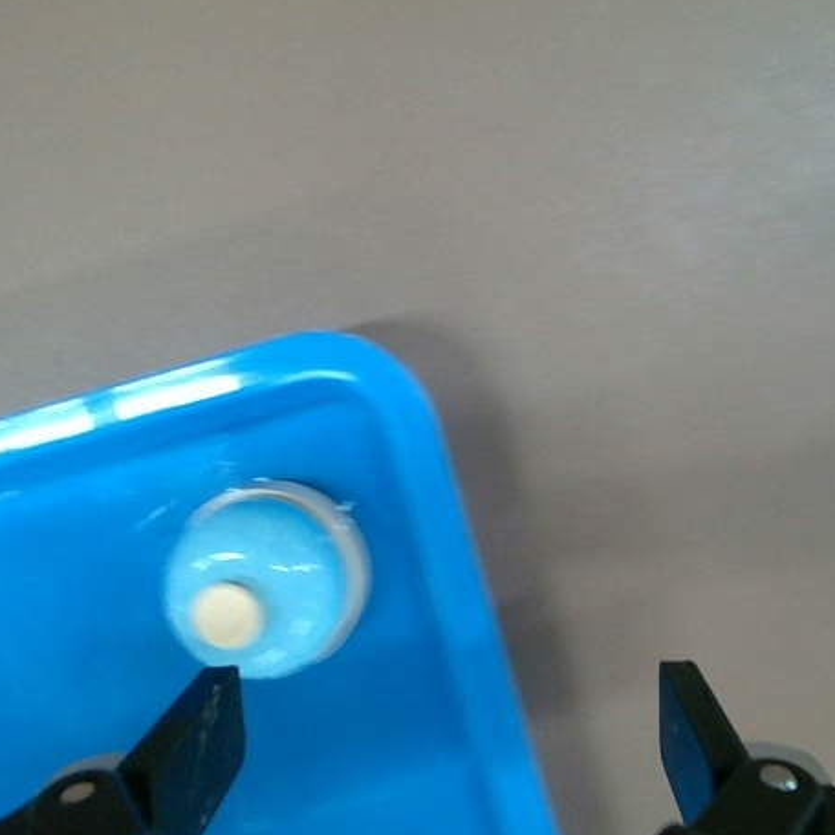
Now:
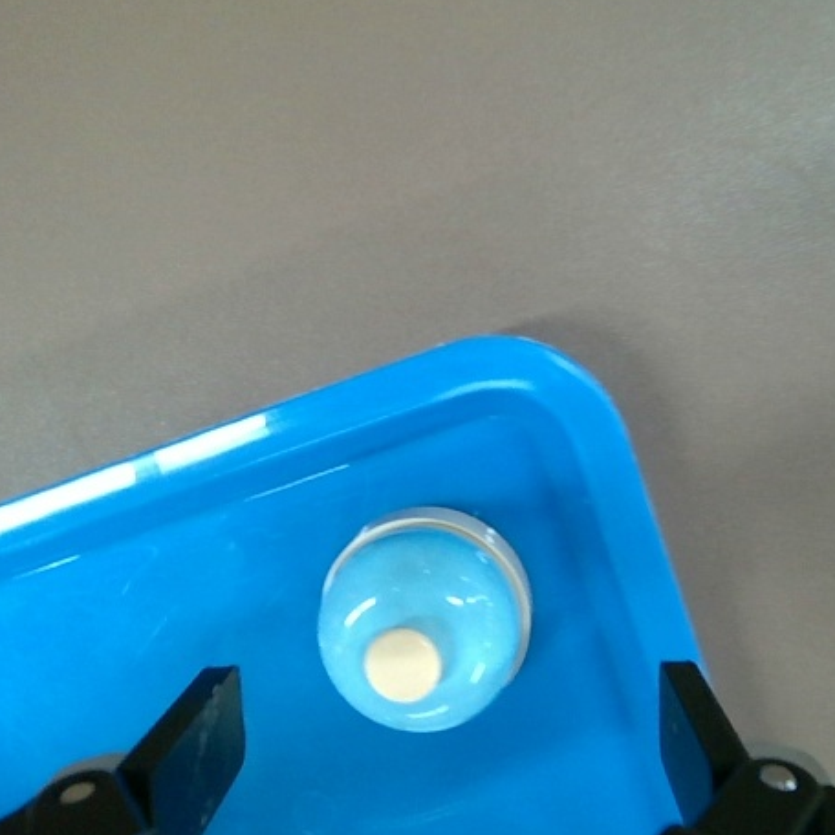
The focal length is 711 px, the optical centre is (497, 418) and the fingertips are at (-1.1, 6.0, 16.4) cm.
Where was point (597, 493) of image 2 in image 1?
[413, 480]
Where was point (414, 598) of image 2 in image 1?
[246, 560]
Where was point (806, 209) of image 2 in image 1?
[627, 236]
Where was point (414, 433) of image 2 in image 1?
[268, 412]
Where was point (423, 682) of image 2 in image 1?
[244, 633]
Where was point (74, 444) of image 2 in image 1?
out of view
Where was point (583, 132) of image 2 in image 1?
[434, 154]
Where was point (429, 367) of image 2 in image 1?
[268, 355]
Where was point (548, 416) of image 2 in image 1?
[372, 407]
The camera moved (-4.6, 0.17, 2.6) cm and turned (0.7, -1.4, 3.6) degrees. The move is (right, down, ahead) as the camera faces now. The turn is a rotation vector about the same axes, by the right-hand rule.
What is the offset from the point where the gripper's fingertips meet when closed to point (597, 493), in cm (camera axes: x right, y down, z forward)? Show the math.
In image 1: (413, 480)
Lens distortion: small
Without the rotation = (413, 480) rotated by (-0.7, 1.4, -3.6) degrees = (435, 493)
Shift in x = 435 − 597 = -162 px
Pixels from centre = 435 − 497 = -62 px
Depth = (focal length × move right − pixels from centre × move ahead) / shift = (711 × (-4.6) − (-62) × 2.6) / (-162) = (-3270.6 − (-161.2)) / (-162) = -3109.4 / (-162) = 19.2 cm
Right of the camera = (x − centre x) × depth / focal length = (597 − 497) × 19.2 / 711 = 2.7 cm
Down from the camera = (y − centre y) × depth / focal length = (493 − 418) × 19.2 / 711 = 2.0 cm
From the fingertips = (right, down, depth) − fingertips = (2.7, 2.0, 19.2) − (-1.1, 6.0, 16.4) = (3.8, -4.0, 2.8) cm
Between the fingers? no
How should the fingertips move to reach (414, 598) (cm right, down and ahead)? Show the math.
In image 1: (246, 560)
Lens distortion: small
Without the rotation = (246, 560) rotated by (-0.7, 1.4, -3.6) degrees = (274, 583)
Shift in x = 274 − 414 = -140 px
Pixels from centre = 274 − 497 = -223 px
Depth = (focal length × move right − pixels from centre × move ahead) / shift = (711 × (-4.6) − (-223) × 2.6) / (-140) = (-3270.6 − (-579.8)) / (-140) = -2690.8 / (-140) = 19.2 cm
Right of the camera = (x − centre x) × depth / focal length = (414 − 497) × 19.2 / 711 = -2.2 cm
Down from the camera = (y − centre y) × depth / focal length = (598 − 418) × 19.2 / 711 = 4.9 cm
From the fingertips = (right, down, depth) − fingertips = (-2.2, 4.9, 19.2) − (-1.1, 6.0, 16.4) = (-1.1, -1.1, 2.8) cm
Between the fingers? no
